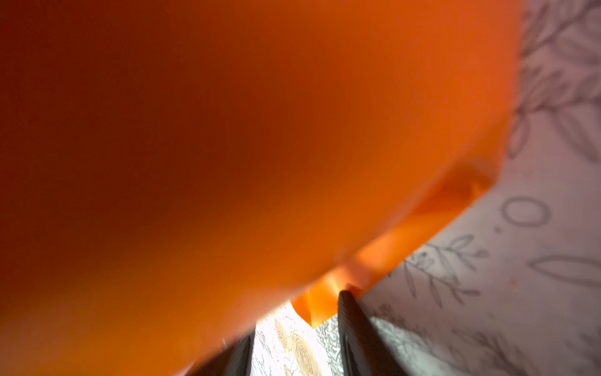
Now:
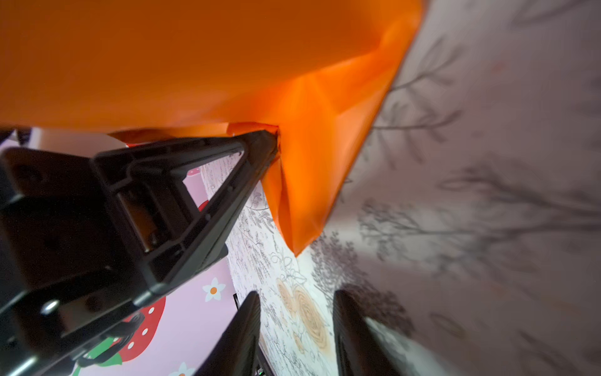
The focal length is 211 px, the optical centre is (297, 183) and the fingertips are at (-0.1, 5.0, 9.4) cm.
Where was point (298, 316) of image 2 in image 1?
[293, 355]
